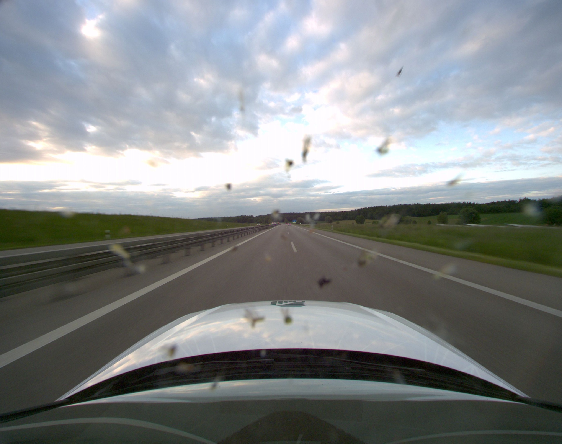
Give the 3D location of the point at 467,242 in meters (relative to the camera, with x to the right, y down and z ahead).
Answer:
(9.81, 1.17, 11.32)

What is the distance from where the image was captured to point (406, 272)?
6.24 meters

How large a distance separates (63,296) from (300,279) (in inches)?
213

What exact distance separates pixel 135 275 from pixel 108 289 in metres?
1.30

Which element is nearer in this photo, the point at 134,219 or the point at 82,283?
the point at 82,283

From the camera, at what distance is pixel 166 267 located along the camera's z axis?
751 centimetres

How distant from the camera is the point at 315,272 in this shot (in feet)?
20.6

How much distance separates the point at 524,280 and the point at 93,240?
3102cm

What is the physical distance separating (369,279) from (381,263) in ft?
7.77

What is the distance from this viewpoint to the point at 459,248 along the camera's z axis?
11721 millimetres

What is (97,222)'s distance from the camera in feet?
106

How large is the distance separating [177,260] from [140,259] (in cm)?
247

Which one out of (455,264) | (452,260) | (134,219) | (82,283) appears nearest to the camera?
(82,283)

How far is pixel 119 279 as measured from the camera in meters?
6.10

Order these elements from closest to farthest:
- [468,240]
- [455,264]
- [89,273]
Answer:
[89,273]
[455,264]
[468,240]

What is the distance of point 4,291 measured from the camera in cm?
345

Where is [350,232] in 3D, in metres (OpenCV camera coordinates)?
(8.53, 1.56, 27.57)

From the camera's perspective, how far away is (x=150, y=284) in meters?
5.17

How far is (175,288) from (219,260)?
3.65 metres

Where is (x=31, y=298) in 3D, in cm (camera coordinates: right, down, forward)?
(-571, 174, 474)

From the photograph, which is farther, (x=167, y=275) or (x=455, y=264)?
(x=455, y=264)

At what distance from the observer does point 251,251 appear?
11.3 m

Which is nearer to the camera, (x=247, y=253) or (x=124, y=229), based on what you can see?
(x=247, y=253)
